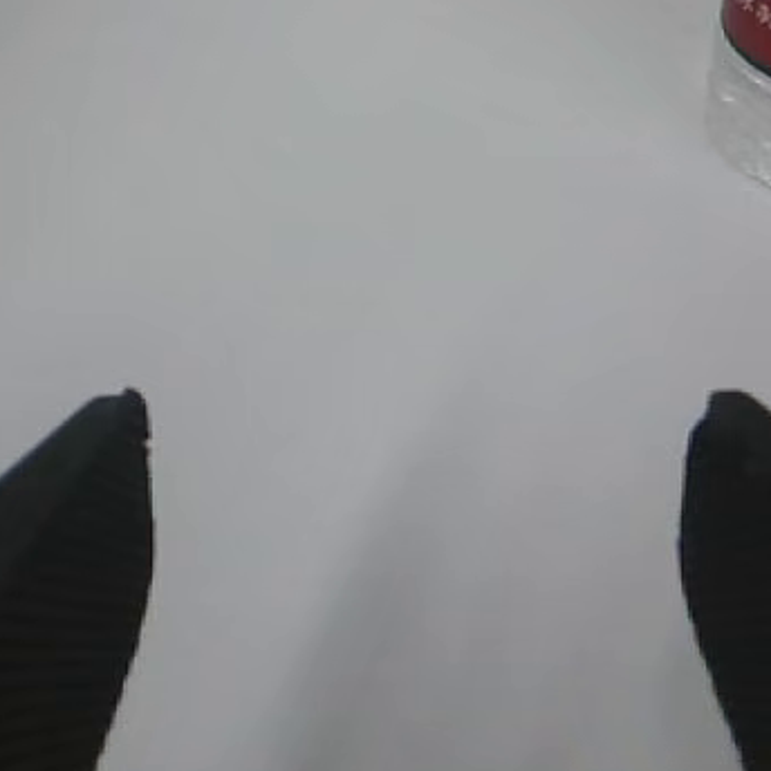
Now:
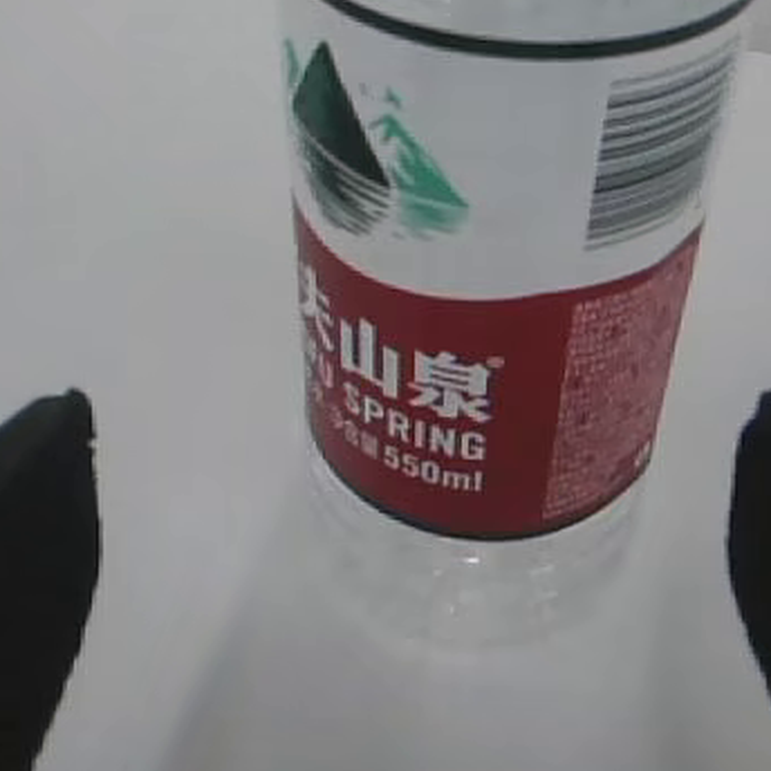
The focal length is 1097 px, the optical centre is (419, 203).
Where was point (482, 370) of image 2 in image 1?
out of view
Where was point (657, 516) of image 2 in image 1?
out of view
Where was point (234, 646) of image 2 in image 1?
[660, 198]
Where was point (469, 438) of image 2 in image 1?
out of view
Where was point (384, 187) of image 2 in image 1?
out of view
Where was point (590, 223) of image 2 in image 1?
out of view
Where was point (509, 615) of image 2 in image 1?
out of view
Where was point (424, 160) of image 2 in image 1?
out of view
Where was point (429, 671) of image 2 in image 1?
out of view
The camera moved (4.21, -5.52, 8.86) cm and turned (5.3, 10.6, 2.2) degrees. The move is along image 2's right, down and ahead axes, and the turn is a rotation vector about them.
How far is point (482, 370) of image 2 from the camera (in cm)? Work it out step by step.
In image 1: out of view, so can't triangulate
Depth by eye ≈ 15.1 cm
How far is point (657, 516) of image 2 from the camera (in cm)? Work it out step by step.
In image 1: out of view, so can't triangulate
Depth by eye ≈ 22.1 cm
